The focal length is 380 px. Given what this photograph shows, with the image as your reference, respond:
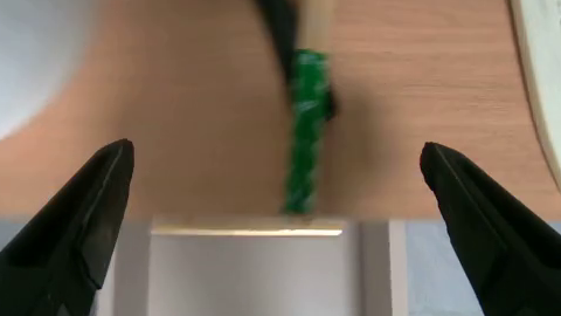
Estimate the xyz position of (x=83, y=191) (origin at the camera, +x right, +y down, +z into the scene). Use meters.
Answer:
(-0.053, 0.009, 0.099)

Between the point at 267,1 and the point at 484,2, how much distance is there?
110 millimetres

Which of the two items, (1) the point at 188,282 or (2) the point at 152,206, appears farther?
(1) the point at 188,282

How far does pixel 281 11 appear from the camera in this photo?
19.9 centimetres

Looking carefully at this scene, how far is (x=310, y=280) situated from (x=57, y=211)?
528 millimetres

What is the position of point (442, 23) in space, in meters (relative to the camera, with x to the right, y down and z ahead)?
(0.082, -0.068, 0.201)

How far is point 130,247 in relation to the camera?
0.49m

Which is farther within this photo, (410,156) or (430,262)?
(430,262)

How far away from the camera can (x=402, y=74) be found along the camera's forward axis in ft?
0.64

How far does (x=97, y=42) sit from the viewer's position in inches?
7.72

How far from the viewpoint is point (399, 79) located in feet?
0.64

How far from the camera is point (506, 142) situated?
7.40 inches

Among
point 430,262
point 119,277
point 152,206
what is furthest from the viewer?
point 430,262

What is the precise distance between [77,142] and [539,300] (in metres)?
0.19

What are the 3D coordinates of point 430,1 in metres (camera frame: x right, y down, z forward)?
(0.077, -0.081, 0.205)

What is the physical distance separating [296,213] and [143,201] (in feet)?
0.24

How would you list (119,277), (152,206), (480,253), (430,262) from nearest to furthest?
(480,253) → (152,206) → (119,277) → (430,262)

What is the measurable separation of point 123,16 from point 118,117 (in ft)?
0.18

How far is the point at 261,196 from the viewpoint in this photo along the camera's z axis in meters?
0.18

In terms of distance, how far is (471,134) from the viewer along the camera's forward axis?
0.618 ft

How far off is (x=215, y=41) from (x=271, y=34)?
0.03m

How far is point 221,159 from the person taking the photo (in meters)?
0.19

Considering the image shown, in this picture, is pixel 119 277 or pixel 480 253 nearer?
pixel 480 253
